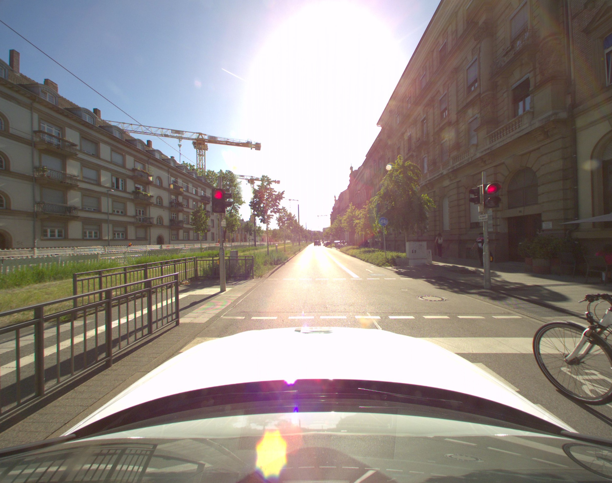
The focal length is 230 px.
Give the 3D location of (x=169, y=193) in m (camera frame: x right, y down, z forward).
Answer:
(-24.49, -7.98, 39.73)

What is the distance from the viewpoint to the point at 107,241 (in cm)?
2748

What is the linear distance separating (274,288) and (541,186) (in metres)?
12.6

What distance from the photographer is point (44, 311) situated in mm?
5502

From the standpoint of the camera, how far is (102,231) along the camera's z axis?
2711 cm

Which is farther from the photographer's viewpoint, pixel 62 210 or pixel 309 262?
pixel 62 210

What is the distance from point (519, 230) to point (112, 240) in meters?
39.3

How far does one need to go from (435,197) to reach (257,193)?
590 inches

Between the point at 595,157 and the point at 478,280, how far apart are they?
635cm

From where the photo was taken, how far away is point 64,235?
2313 cm

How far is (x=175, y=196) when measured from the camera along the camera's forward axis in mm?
41796

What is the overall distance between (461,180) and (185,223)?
4513cm

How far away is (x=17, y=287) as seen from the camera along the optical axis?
29.8ft

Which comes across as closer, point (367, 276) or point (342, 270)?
point (367, 276)

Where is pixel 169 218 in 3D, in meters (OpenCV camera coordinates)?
(-24.31, -3.70, 39.52)

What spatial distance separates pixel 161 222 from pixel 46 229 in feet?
52.9

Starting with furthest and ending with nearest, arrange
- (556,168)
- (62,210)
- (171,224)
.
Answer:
(171,224) > (62,210) > (556,168)

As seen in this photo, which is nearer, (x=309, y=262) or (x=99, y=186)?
(x=309, y=262)

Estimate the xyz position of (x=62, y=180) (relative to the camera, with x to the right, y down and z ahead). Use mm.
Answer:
(-24937, -5887, 23019)

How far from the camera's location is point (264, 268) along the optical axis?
11.7 meters

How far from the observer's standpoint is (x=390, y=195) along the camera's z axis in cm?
1615

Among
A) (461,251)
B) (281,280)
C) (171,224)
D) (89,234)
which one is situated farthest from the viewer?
(171,224)

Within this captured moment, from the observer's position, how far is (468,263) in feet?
43.6
